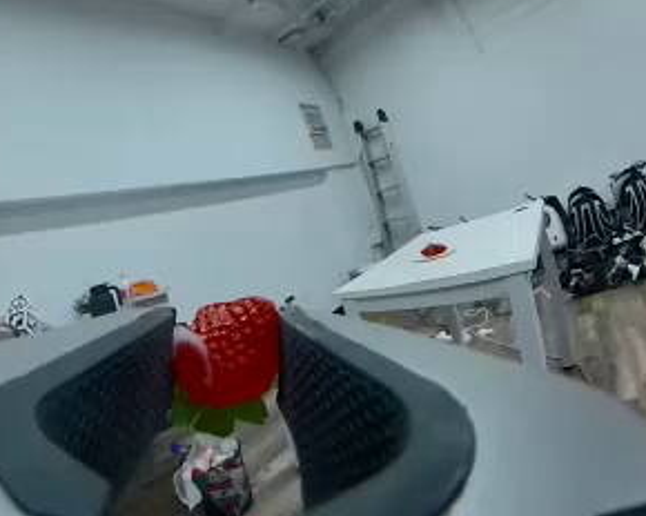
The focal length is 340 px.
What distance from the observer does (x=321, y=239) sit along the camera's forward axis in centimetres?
345.7

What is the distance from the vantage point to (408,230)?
13.549 ft

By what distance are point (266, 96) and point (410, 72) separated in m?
1.820

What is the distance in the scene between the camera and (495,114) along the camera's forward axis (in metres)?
3.317

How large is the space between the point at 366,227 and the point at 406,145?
107.8 cm

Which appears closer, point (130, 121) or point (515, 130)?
point (130, 121)

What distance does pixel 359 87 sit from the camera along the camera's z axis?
3938mm

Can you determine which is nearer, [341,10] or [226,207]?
[226,207]

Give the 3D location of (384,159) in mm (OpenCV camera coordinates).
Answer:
(767, -1145, 4031)

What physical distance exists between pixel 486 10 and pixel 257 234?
11.000ft

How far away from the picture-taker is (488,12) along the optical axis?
9.695ft

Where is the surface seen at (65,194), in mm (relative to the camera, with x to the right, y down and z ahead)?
(-1374, -260, 1471)

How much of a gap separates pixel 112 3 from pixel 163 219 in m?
1.733

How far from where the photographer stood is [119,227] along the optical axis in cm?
182.5

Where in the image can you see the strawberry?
[230, 350]

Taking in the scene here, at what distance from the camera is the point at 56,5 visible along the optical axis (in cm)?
131.4

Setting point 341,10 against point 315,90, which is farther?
point 315,90

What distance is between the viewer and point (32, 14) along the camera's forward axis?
3.903 feet
